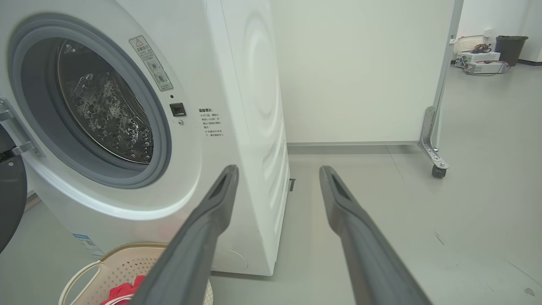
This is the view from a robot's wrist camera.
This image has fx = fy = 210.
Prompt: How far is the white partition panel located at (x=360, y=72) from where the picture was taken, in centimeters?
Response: 79.2 cm

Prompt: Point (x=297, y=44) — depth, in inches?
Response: 30.7 in

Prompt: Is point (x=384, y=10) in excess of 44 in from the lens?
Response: nope

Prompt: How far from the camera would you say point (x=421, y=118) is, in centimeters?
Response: 84.4 cm

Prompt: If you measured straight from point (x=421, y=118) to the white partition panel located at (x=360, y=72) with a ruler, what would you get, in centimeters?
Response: 33.7 cm

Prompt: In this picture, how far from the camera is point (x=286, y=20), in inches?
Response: 29.3 in

